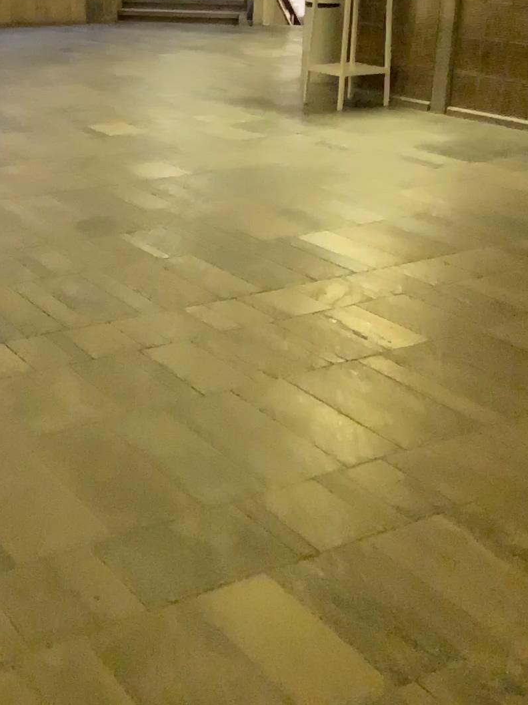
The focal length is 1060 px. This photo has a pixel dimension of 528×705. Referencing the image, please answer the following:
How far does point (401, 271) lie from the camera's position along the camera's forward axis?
14.9 ft

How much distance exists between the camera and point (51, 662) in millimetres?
2072

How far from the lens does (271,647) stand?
215 cm

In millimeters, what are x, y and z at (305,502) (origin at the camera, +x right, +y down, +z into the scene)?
(106, 379, 2698)

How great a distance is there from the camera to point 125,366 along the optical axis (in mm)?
3465

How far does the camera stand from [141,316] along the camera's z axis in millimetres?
3919

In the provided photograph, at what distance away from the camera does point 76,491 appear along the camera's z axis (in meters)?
2.70

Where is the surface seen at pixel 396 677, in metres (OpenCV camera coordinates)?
(0.26, 0.63, 2.08)

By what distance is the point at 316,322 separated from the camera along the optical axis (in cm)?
392

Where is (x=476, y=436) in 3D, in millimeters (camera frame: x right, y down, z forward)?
(603, 241, 3074)

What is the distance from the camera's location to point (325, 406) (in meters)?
3.23

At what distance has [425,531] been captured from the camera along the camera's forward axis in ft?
8.49
